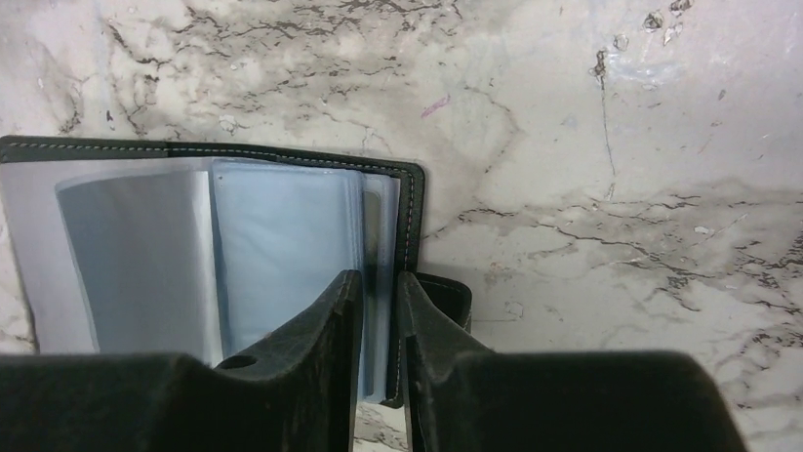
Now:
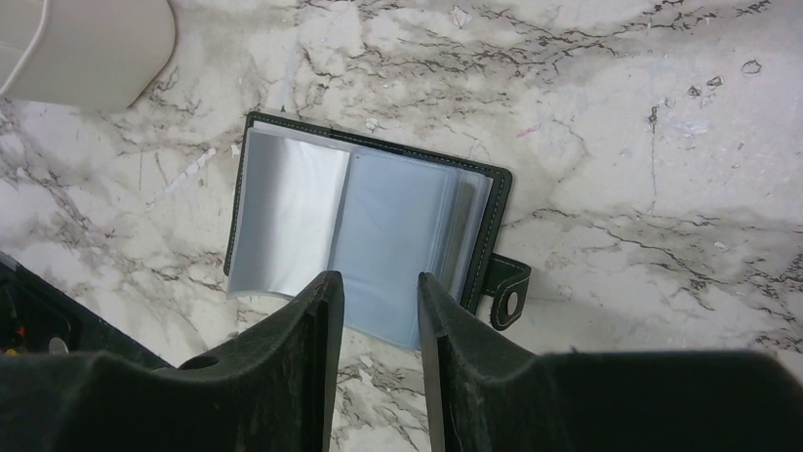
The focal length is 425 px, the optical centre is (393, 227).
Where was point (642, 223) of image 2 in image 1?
[600, 213]
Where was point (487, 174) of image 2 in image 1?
[391, 174]
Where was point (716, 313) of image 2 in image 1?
[703, 314]
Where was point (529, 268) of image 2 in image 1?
[465, 287]
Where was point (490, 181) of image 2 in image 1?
[397, 182]
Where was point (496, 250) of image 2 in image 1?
[420, 269]
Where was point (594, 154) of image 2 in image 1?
[527, 129]
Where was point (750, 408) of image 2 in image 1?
on the gripper
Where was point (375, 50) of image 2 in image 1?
[206, 16]
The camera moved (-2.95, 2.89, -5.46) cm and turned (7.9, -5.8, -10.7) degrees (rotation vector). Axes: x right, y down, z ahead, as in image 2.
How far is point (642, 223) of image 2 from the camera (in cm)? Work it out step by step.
Match in image 1: (600, 213)
Lens distortion: small
Without the rotation = (600, 213) rotated by (-7.9, 5.8, 10.7) degrees = (652, 318)
Shift in y = 318 - 223 = 95 px
Pixels from centre = 318 - 227 = 91 px
Depth = (focal length * move down - pixels from centre * move ahead) / shift = (425 * 2.89 - 91 * (-5.46)) / 95 = (1228.25 - (-496.86)) / 95 = 1725.11 / 95 = 18.2 cm
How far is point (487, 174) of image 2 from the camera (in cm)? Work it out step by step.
Match in image 1: (391, 174)
Lens distortion: small
Without the rotation = (391, 174) rotated by (-7.9, 5.8, 10.7) degrees = (438, 237)
Shift in y = 237 - 174 = 63 px
Pixels from centre = 237 - 227 = 10 px
Depth = (focal length * move down - pixels from centre * move ahead) / shift = (425 * 2.89 - 10 * (-5.46)) / 63 = (1228.25 - (-54.6)) / 63 = 1282.85 / 63 = 20.4 cm
